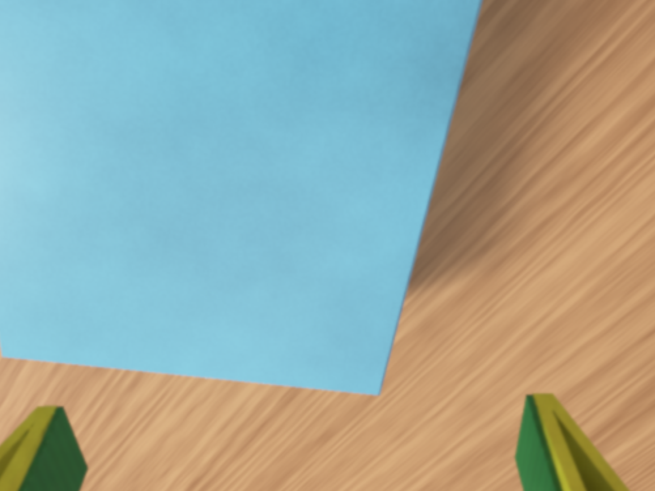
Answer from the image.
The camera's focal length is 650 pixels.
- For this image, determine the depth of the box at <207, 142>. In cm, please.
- ~14.7 cm
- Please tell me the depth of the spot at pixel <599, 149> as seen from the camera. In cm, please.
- ~19.3 cm
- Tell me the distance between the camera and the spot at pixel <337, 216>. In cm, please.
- ~15.7 cm
